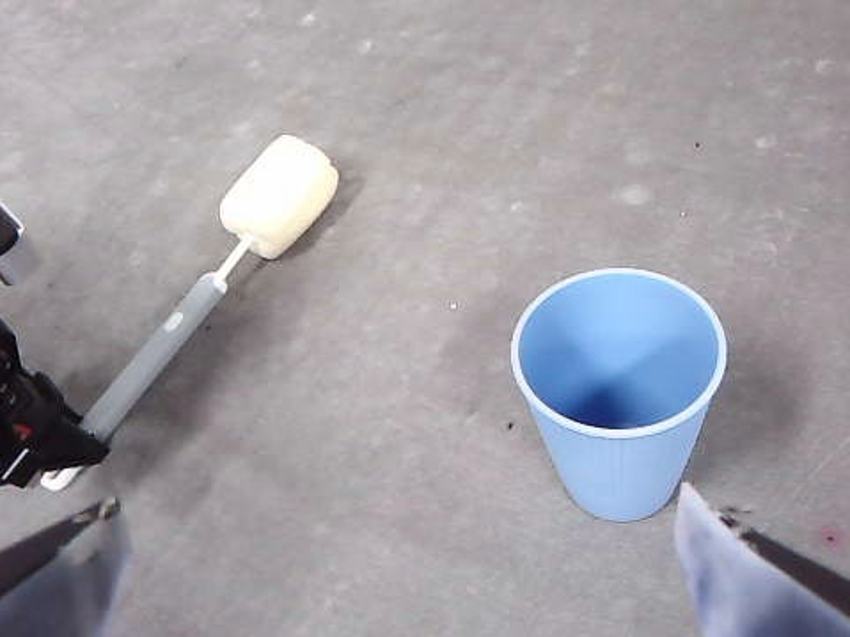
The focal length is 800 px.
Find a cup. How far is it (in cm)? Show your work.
Location: (618, 350)
Endpoints: (564, 483), (652, 272)
Span in the image = sqrt((652 - 564)^2 + (483 - 272)^2) = 229 px
Actual span: about 10.4 cm
Depth = focal length * actual span / span in the image = 800 * 10.4 / 229 = 36.3 cm
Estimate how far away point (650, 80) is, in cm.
56.3
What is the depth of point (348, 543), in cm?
41.5
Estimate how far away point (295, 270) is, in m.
0.536
